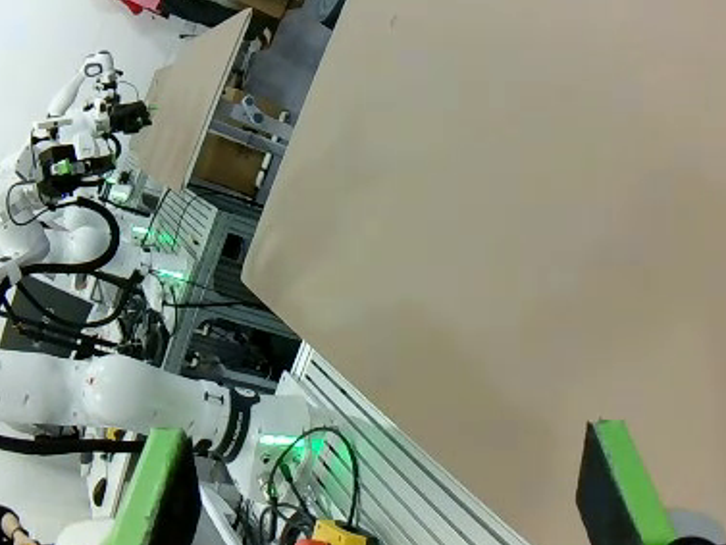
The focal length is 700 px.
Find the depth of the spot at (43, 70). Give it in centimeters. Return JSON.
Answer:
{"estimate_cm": 498.9}
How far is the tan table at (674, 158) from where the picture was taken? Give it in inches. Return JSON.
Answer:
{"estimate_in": 20.3}
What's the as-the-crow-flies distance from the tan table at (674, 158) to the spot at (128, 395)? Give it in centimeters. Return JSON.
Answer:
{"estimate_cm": 80.6}
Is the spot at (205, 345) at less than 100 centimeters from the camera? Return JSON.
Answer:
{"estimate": false}
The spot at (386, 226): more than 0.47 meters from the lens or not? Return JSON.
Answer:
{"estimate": true}
